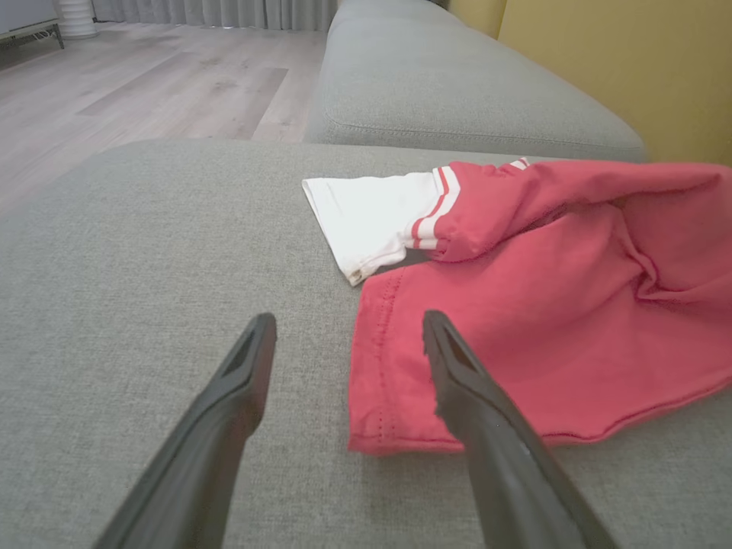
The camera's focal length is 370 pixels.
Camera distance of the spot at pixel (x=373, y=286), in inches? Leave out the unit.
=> 7.5
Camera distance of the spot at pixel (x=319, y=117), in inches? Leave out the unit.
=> 24.1
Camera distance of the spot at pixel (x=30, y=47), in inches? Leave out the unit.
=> 87.8
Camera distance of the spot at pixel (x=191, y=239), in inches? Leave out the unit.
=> 9.5
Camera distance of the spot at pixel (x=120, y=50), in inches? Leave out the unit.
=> 88.8
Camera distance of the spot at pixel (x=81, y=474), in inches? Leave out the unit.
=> 5.2
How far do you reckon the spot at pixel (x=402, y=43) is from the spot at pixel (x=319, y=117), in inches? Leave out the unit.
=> 18.4
